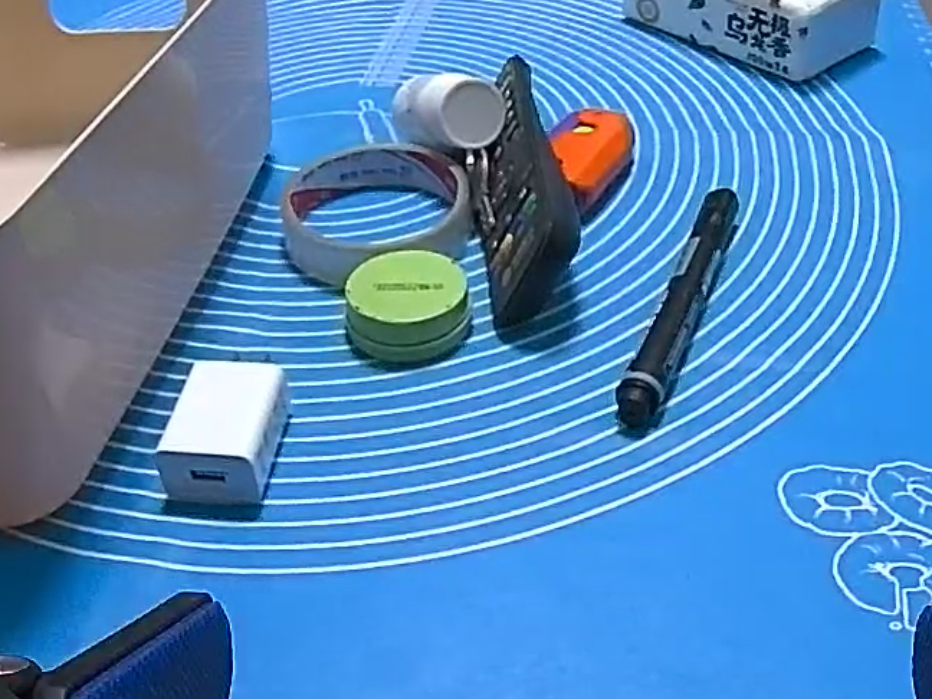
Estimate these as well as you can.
Relative to the white charger, is steering to the right a move toward or away from it? Away from
If the arm must stay on the far side of the white charger from the black remote, which side of the white charger should it be on, right or left? Left
